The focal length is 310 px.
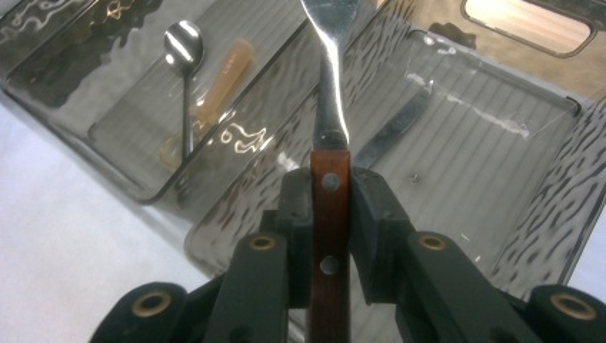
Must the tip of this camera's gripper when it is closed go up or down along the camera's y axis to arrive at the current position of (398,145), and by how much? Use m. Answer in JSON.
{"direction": "up", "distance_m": 0.028}

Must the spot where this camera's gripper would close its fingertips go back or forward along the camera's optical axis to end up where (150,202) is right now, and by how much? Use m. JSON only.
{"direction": "forward", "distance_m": 0.056}

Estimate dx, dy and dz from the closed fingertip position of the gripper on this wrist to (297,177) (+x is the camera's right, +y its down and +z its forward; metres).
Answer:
(-0.010, -0.005, -0.022)

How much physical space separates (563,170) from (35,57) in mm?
368

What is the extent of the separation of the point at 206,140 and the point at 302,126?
0.06 metres

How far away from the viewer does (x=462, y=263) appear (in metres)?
0.06

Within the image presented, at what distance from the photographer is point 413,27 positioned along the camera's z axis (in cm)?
27.5

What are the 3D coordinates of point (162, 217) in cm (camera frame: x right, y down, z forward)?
(-11.1, 3.7, 24.5)

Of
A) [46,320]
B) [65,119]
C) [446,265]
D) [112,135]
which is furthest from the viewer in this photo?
[112,135]

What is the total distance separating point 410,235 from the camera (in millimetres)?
70

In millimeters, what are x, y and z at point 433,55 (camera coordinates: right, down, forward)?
(115, -102, 270)

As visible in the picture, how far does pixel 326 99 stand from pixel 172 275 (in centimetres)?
19.9

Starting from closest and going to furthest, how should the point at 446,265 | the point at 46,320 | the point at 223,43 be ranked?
the point at 446,265, the point at 46,320, the point at 223,43

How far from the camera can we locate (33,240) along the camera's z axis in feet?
0.82

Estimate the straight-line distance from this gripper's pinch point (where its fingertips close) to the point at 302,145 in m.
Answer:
0.10

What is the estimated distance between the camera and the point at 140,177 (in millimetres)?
258

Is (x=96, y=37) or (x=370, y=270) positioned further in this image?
(x=96, y=37)

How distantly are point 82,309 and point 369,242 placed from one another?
0.820 feet

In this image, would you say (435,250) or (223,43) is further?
(223,43)

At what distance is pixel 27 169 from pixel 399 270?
0.34 metres

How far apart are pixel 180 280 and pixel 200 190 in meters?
0.08

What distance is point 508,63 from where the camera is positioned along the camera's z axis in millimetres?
255

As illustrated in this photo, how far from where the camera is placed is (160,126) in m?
0.27

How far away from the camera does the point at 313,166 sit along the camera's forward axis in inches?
3.46

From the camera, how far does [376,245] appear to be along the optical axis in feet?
0.23

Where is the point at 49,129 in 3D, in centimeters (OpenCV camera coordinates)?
(-15.8, -2.6, 19.2)

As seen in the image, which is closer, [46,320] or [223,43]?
[46,320]
